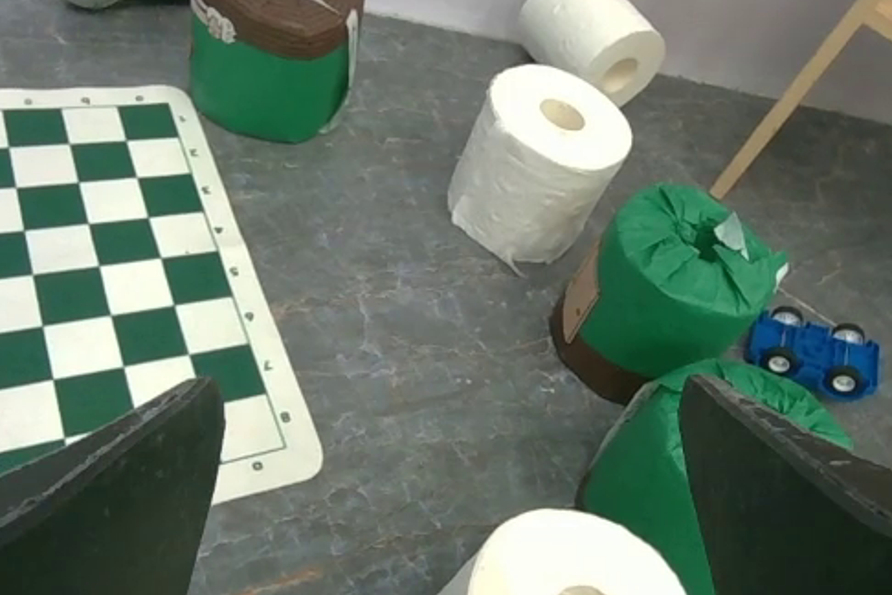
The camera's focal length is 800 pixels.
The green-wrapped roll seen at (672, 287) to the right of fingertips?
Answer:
yes
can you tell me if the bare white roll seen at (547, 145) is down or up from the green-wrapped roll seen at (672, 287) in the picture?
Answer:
up
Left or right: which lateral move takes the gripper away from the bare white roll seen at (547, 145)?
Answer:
left
